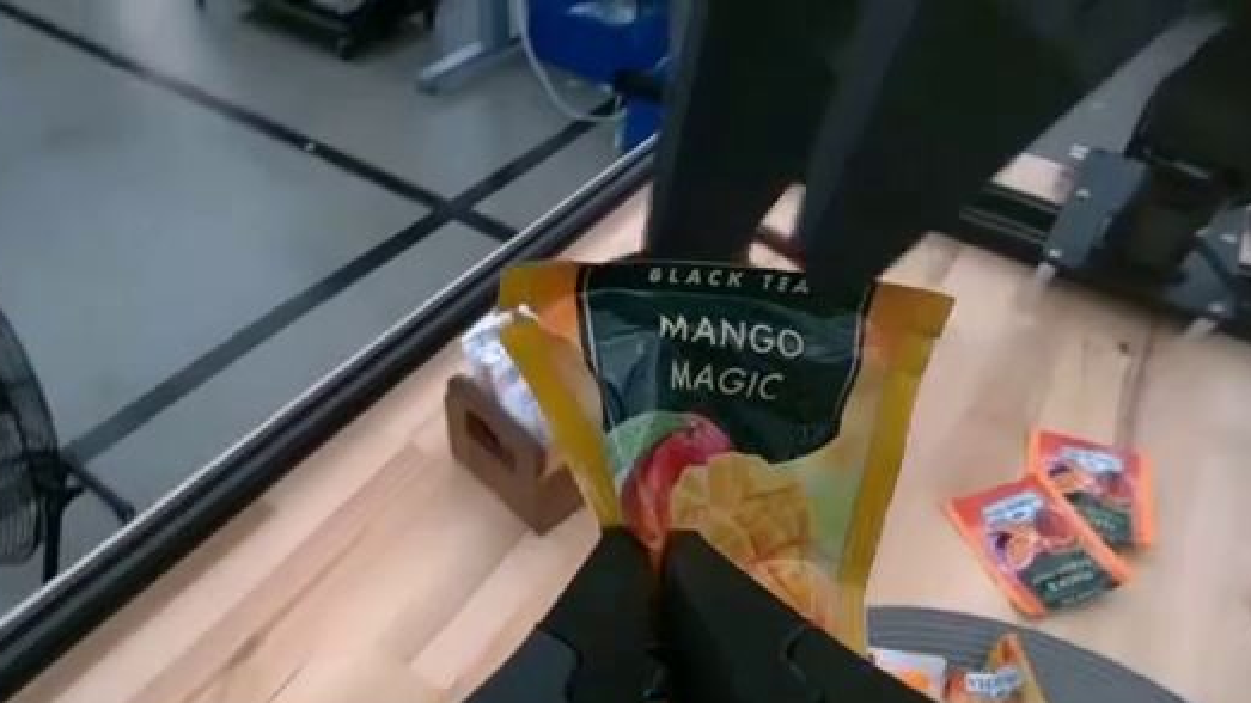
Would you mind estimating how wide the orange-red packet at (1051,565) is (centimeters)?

7.1 cm.

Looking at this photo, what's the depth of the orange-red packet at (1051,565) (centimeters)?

40.4 cm.

